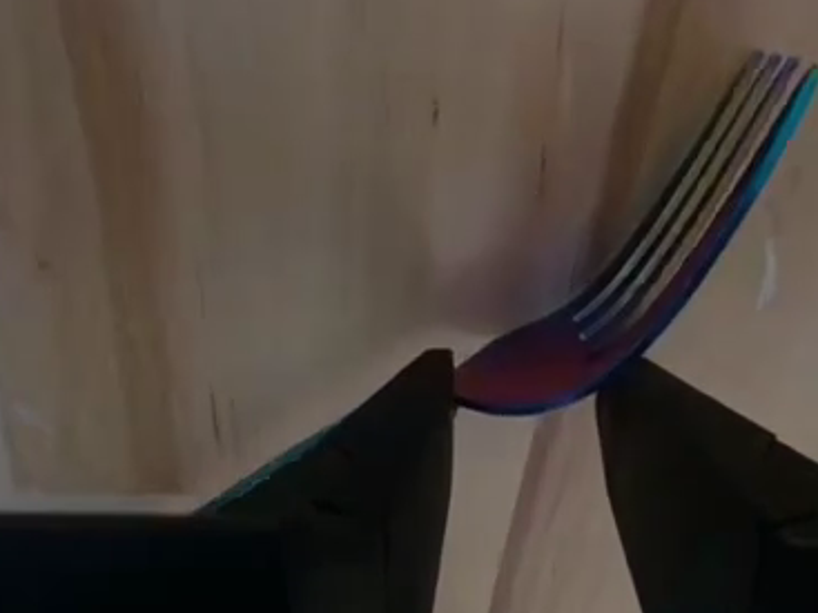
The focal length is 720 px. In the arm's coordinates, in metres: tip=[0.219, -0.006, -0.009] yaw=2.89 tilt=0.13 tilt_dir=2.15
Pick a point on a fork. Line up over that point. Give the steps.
Fork: pixel (542, 366)
Spot straight below the gripper: (537, 388)
Gap right in the image: about -0.001 m
Gap up in the image: about 0.006 m
Image right, in the arm's axes = (cos(yaw), sin(yaw)) = (cos(2.89), sin(2.89)) = (-0.969, 0.249)
Image up, in the arm's axes = (-sin(yaw), cos(yaw)) = (-0.249, -0.969)
Move = gap right * image right + gap up * image up = -0.001 * (-0.969, 0.249) + 0.006 * (-0.249, -0.969) = (-0.001, -0.006) m
Goal = tip + move = (0.219, -0.006) + (-0.001, -0.006) = (0.218, -0.012) m
Length of the move = sqrt((-0.001)^2 + (-0.006)^2) = 0.006 m
Lined up before the move (within 0.02 m)? 0.006 < 0.02, so yes
